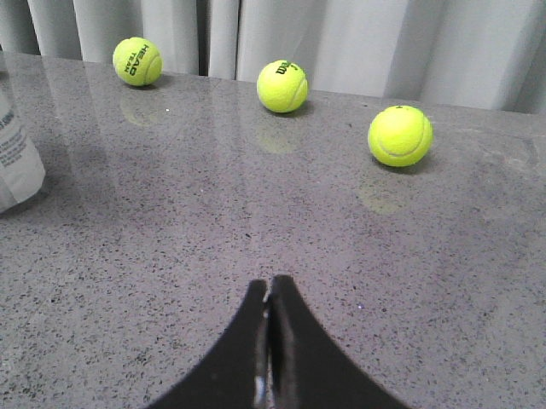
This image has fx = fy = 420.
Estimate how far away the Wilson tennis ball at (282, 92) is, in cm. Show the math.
Physical size ≈ 6.7 cm
Edges: (282, 60), (282, 112)
Size in pixels = 112 - 60 = 52 px
Distance = focal length · physical size / size in pixels = 420 · 6.7 / 52 = 54.1 cm
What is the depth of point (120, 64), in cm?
58.5
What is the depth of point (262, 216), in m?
0.39
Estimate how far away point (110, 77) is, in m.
0.64
